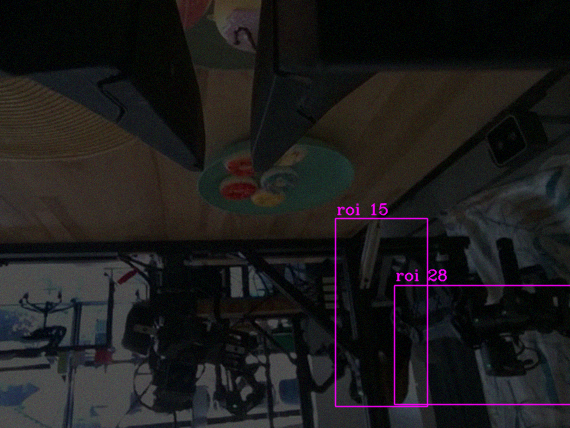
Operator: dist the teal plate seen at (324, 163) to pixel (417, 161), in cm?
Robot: I'd say 13 centimeters.
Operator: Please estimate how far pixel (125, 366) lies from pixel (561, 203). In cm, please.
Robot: Around 398 centimeters, point to point.
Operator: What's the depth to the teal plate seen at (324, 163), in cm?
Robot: Depth: 50 centimeters.
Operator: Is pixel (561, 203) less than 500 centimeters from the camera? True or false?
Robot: True.
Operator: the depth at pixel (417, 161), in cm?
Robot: Estimated at 52 centimeters.
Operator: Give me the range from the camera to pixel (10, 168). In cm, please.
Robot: It's roughly 43 centimeters from the lens.
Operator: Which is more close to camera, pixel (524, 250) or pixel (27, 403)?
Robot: Pixel (524, 250).
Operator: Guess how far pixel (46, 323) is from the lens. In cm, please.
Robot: Roughly 365 centimeters from the viewpoint.
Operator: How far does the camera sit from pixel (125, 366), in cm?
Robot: About 387 centimeters from the camera.
